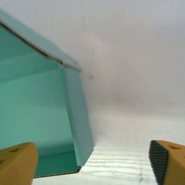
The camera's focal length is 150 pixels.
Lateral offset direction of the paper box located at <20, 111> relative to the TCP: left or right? Left.
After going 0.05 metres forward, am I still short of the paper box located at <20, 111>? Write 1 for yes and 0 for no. 1
